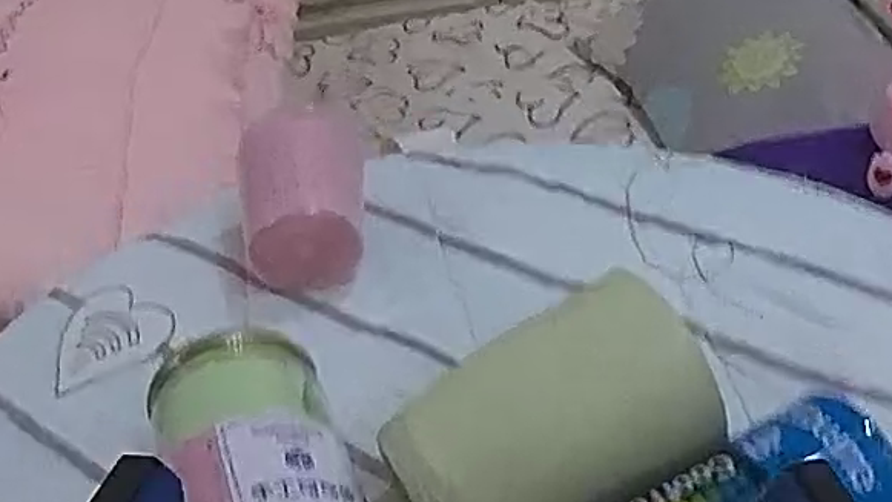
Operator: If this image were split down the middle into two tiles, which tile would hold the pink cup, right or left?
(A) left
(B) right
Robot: A
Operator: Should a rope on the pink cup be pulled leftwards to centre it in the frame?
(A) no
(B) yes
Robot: A
